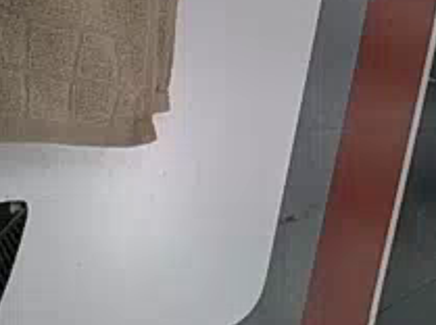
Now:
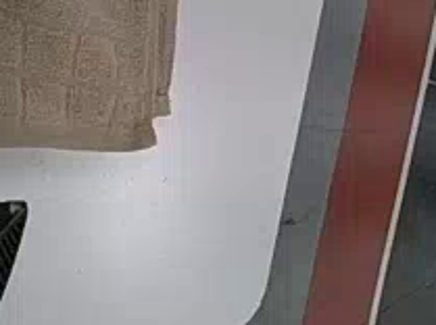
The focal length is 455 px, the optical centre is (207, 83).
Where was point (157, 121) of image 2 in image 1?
[157, 118]
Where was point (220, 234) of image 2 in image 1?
[219, 230]
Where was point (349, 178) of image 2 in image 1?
[349, 176]
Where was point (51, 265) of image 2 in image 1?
[53, 259]
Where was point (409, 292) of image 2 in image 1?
[410, 290]
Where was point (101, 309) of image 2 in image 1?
[102, 302]
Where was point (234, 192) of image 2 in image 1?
[233, 189]
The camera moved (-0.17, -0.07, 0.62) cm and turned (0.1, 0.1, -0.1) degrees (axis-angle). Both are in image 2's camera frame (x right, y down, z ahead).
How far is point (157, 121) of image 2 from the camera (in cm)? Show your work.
In image 1: (157, 118)
Lens distortion: small
With the camera's turn undone = (157, 118) rotated by (-0.1, -0.1, 0.1) degrees = (156, 119)
Shift in y = 119 - 121 = -2 px, too small to triangulate
Depth ~ 33.6 cm
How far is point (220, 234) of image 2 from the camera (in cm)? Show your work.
In image 1: (219, 230)
Lens distortion: small
With the camera's turn undone = (219, 230) rotated by (-0.1, -0.1, 0.1) degrees = (218, 231)
Shift in y = 231 - 234 = -3 px, too small to triangulate
Depth ~ 40.4 cm
